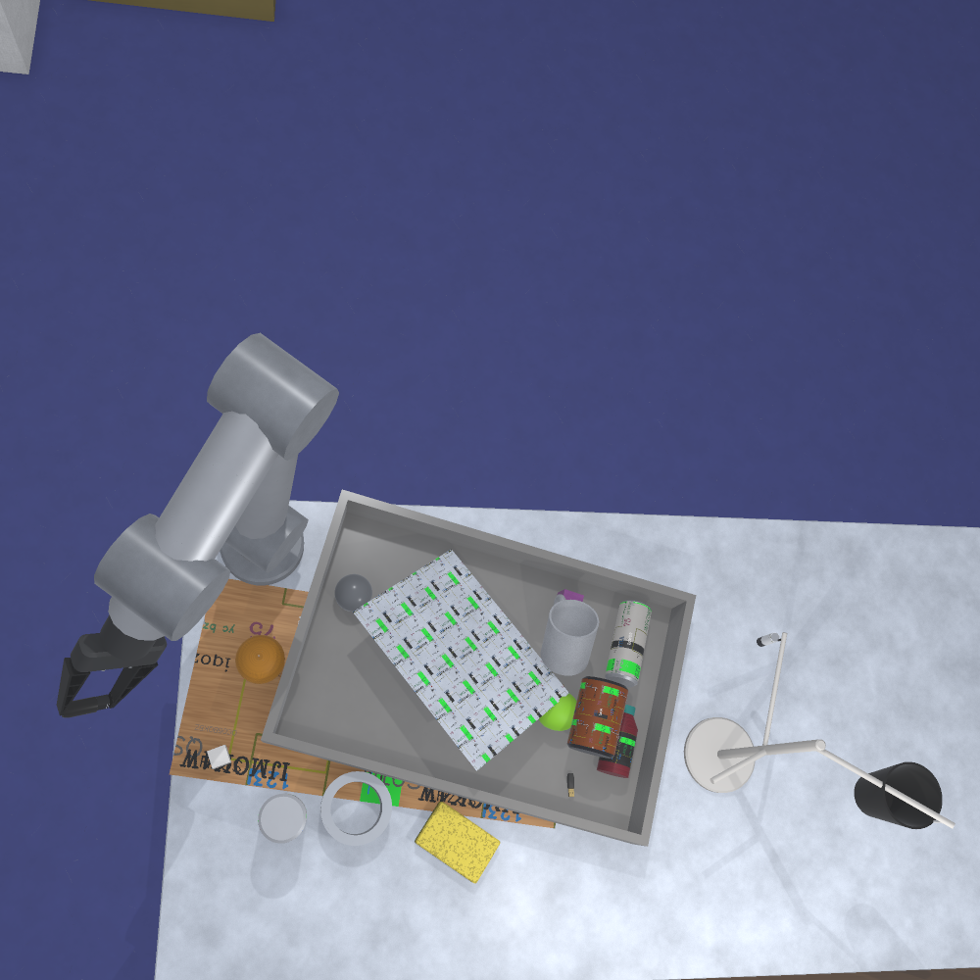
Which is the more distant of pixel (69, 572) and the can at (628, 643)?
pixel (69, 572)
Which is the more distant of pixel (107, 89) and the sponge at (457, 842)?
pixel (107, 89)
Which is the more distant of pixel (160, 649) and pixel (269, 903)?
pixel (269, 903)
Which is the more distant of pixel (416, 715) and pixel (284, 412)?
pixel (416, 715)
